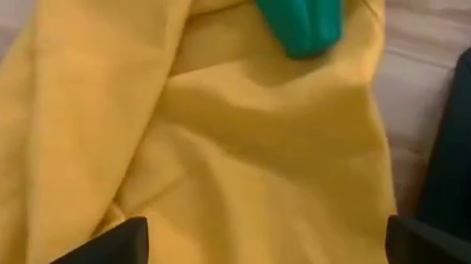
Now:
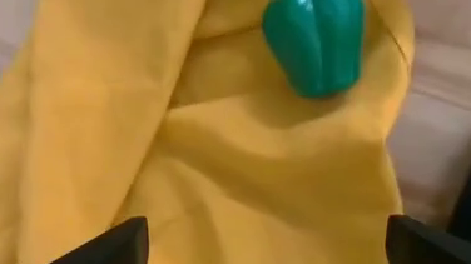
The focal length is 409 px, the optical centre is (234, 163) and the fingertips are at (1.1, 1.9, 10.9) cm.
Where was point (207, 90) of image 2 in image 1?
[203, 60]
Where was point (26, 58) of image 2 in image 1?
[29, 39]
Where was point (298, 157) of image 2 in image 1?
[291, 112]
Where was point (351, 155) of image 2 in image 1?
[339, 104]
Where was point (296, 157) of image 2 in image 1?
[289, 112]
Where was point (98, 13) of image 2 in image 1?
out of view
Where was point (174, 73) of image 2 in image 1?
[174, 44]
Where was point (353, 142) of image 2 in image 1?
[340, 91]
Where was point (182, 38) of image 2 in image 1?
[180, 12]
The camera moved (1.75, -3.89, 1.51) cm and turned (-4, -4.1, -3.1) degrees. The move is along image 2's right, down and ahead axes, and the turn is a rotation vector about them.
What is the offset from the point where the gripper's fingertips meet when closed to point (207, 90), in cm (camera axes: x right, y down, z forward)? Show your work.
In image 1: (203, 60)
Lens distortion: small
Corrected for the turn = (203, 60) rotated by (4, 4.1, 3.1) degrees = (238, 29)
Disparity in y = 29 - 90 = -61 px
Pixels from centre = 29 - 163 = -134 px
Depth = (focal length * move down - pixels from centre * move ahead) / disparity = (409 * (-3.89) - (-134) * 1.51) / (-61) = (-1591.01 - (-202.34)) / (-61) = -1388.67 / (-61) = 22.8 cm
Right of the camera = (x - centre x) * depth / focal length = (207 - 234) * 22.8 / 409 = -1.5 cm
Down from the camera = (y - centre y) * depth / focal length = (90 - 163) * 22.8 / 409 = -4.1 cm
Offset = (right, down, depth) - fingertips = (-1.5, -4.1, 22.8) - (1.1, 1.9, 10.9) = (-2.6, -6.0, 11.9) cm
Between the fingers? no
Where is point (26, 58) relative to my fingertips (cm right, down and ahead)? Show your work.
In image 1: (29, 39)
Lens distortion: small
Corrected for the turn = (29, 39) rotated by (4, 4.1, 3.1) degrees = (68, 2)
Disparity in y = 2 - 58 = -56 px
Pixels from centre = 2 - 163 = -161 px
Depth = (focal length * move down - pixels from centre * move ahead) / disparity = (409 * (-3.89) - (-161) * 1.51) / (-56) = (-1591.01 - (-243.11)) / (-56) = -1347.9 / (-56) = 24.1 cm
Right of the camera: about -12.4 cm
Down from the camera: about -6.3 cm
Offset = (right, down, depth) - fingertips = (-12.4, -6.3, 24.1) - (1.1, 1.9, 10.9) = (-13.5, -8.2, 13.2) cm
Between the fingers? no
